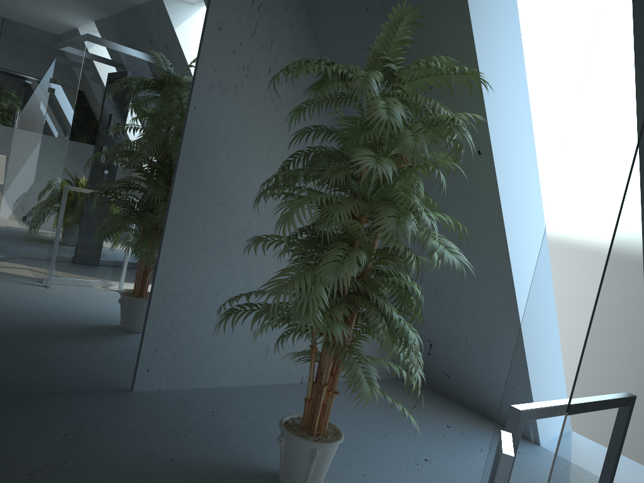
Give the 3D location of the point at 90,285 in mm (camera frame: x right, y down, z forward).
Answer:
(-1142, 219, 2755)

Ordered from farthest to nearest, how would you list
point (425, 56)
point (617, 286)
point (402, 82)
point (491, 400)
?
point (491, 400)
point (425, 56)
point (402, 82)
point (617, 286)

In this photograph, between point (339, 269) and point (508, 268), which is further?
point (508, 268)

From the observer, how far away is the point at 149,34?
2685mm

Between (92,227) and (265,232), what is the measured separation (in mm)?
976

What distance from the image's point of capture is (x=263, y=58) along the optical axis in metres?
3.06

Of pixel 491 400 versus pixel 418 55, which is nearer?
pixel 418 55

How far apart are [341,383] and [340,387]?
0.07 m

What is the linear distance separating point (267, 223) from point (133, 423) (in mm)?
1300

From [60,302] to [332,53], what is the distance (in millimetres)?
1958

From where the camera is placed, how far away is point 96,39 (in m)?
2.55

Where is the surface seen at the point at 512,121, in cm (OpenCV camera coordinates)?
(92, -58, 268)

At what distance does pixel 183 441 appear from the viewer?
2.57 m

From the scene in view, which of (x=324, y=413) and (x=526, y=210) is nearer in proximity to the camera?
(x=324, y=413)

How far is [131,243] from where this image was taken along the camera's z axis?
9.30 ft

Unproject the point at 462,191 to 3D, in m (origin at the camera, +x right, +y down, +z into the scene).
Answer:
(0.74, -0.26, 2.93)

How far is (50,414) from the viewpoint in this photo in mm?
2548

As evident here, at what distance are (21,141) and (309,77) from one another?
1.58 metres

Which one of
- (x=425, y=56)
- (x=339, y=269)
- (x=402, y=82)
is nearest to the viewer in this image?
(x=339, y=269)

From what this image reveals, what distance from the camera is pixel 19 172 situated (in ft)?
8.10

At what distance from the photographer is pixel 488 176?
2.73m

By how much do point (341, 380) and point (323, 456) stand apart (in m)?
1.64

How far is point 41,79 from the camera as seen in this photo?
96.3 inches
